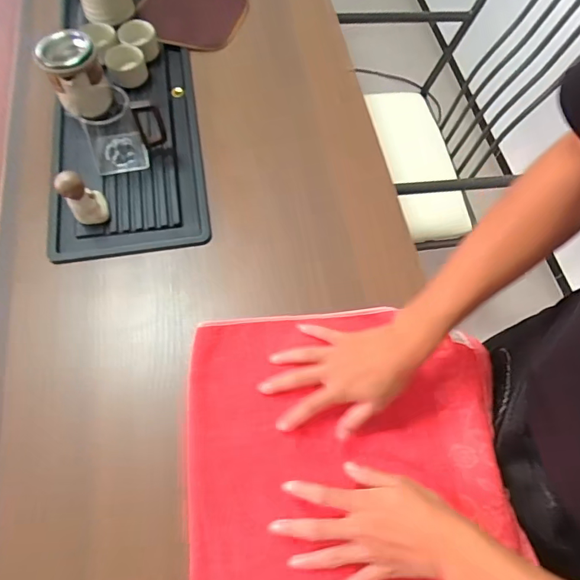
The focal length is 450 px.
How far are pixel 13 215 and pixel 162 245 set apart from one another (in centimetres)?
21.3

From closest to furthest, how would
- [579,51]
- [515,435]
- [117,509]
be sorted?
[515,435] → [117,509] → [579,51]

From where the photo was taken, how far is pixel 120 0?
841 millimetres

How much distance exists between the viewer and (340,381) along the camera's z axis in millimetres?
487

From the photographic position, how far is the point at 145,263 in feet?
2.046

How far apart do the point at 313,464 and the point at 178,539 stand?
0.178 metres

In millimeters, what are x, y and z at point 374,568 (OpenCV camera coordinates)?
(82, 269, 432)

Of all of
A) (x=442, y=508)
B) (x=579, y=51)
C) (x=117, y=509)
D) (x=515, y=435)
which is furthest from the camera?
(x=579, y=51)

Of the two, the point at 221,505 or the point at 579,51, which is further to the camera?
the point at 579,51

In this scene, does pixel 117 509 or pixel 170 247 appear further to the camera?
pixel 170 247

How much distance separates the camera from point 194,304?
1.963ft

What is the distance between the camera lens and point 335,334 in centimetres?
53.2

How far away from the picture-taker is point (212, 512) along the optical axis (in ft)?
1.567

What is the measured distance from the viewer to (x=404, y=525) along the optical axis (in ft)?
1.340

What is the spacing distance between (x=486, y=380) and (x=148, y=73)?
0.728 metres

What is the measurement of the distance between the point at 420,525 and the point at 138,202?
55.2cm

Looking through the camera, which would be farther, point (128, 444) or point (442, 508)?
point (128, 444)

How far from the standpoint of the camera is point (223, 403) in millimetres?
527

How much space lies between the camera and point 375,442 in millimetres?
507

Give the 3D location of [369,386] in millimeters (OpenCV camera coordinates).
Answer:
(83, 100, 467)

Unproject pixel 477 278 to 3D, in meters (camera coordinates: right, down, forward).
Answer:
(0.172, -0.011, 0.408)

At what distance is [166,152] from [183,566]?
22.27 inches

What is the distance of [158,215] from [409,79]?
163.6 cm
